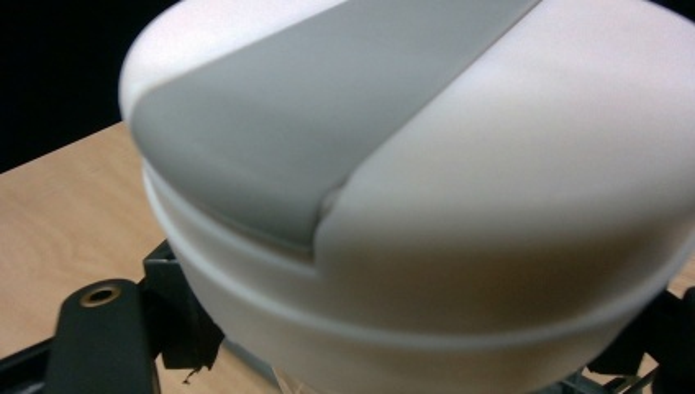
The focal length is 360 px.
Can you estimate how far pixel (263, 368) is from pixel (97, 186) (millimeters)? approximately 296 mm
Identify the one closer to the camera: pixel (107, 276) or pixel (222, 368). pixel (222, 368)
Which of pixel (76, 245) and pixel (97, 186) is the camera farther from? pixel (97, 186)
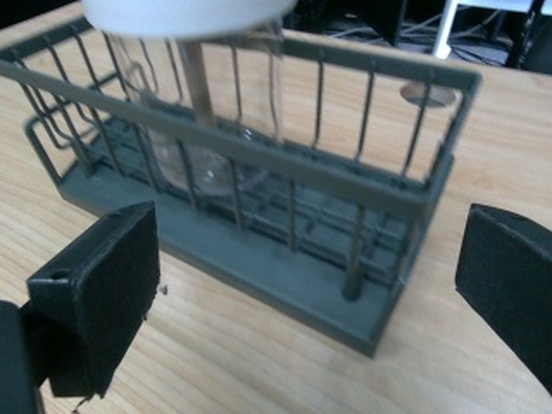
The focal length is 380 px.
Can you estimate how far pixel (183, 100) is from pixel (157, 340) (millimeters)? approximately 119 mm
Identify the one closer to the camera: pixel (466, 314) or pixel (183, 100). pixel (183, 100)
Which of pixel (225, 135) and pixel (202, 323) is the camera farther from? pixel (202, 323)
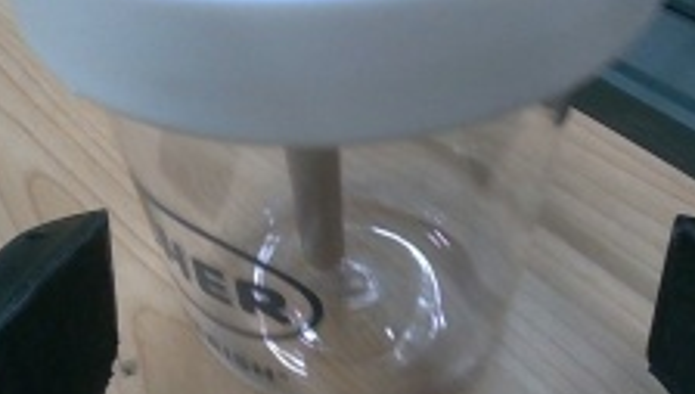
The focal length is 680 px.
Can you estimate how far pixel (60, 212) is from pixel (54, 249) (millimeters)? approximately 106 mm
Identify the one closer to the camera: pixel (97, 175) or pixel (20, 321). pixel (20, 321)
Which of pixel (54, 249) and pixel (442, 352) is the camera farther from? pixel (442, 352)
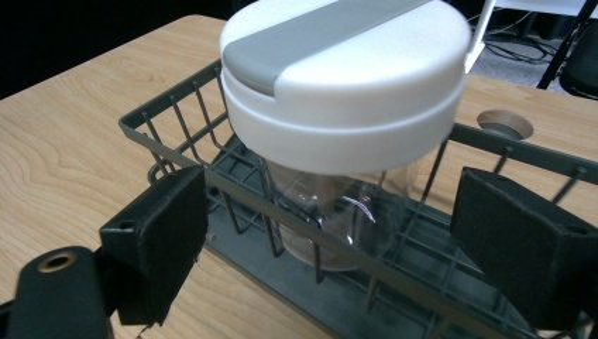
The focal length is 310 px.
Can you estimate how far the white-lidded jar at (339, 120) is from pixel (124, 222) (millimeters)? approximately 56 mm
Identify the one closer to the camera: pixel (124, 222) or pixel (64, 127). pixel (124, 222)
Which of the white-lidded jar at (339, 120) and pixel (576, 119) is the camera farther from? pixel (576, 119)
